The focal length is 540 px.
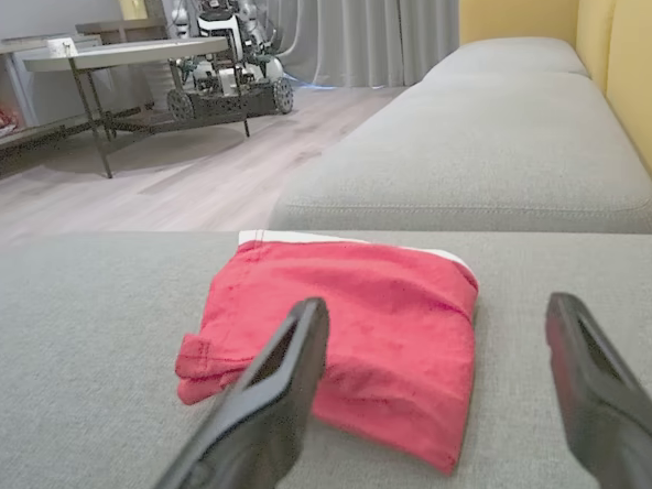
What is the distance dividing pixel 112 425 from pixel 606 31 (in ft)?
5.51

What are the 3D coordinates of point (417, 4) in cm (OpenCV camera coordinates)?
(63.0, -164.2, 372.6)

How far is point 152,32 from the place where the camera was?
3329 mm

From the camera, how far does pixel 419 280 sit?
1.106 ft

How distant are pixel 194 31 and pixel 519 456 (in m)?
3.26

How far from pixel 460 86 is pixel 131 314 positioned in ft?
3.74

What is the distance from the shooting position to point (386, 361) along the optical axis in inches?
10.67

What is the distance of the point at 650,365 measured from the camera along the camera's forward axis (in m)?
0.29

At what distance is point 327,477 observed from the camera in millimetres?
266

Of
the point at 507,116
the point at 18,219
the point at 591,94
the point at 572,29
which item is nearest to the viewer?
the point at 507,116

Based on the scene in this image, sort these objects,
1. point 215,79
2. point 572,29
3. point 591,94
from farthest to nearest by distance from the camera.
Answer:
point 215,79 > point 572,29 > point 591,94

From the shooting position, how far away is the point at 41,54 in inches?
94.10

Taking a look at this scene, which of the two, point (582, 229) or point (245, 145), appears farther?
point (245, 145)

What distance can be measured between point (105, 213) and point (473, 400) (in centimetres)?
188.8

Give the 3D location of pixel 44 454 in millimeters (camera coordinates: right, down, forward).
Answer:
(-153, 116, 323)

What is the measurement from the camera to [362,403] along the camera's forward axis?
0.27m

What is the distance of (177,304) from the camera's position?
449 mm

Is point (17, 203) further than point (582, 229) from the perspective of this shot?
Yes

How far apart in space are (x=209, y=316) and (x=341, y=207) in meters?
0.44

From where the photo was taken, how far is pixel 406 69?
392.5cm

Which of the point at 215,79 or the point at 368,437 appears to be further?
the point at 215,79

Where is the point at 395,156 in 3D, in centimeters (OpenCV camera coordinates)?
(10.8, -13.5, 83.9)

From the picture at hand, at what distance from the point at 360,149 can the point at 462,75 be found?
0.77m
